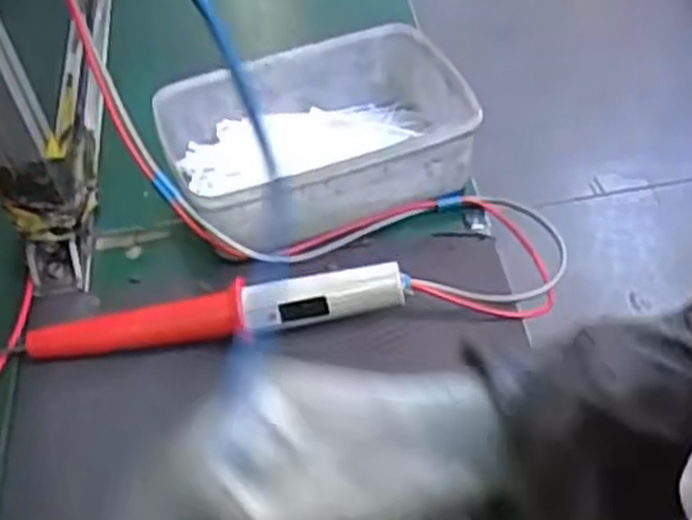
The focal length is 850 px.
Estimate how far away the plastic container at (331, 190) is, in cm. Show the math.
Edges: (177, 178), (475, 94)
Real size ≈ 24.0 cm
Size in the image = sqrt((475 - 177)^2 + (178 - 94)^2) = 310 px
Depth = focal length * real size / size in the image = 850 * 24.0 / 310 = 65.8 cm
